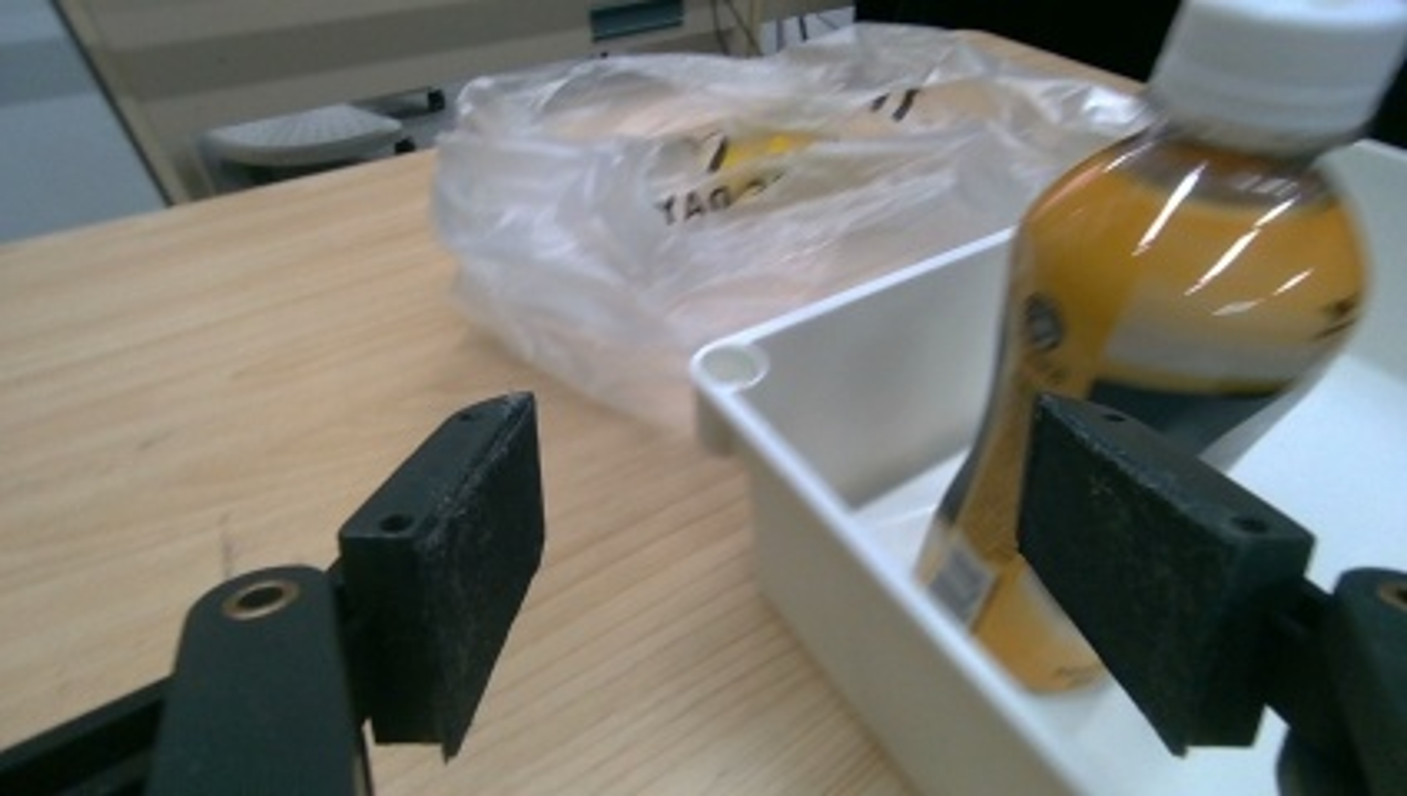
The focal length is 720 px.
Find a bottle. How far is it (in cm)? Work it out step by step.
Pixel: (1189, 280)
Edge pixels: (1029, 209), (1286, 396)
Apparent size = sqrt((1286 - 1029)^2 + (396 - 209)^2) = 318 px
Actual size: about 5.4 cm
Depth = focal length * actual size / apparent size = 720 * 5.4 / 318 = 12.2 cm
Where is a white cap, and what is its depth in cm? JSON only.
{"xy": [1275, 67], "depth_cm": 10.4}
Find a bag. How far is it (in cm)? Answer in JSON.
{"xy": [725, 217], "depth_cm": 22.2}
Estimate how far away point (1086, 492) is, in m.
0.08
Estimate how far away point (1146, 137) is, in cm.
12.5
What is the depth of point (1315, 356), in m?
0.12
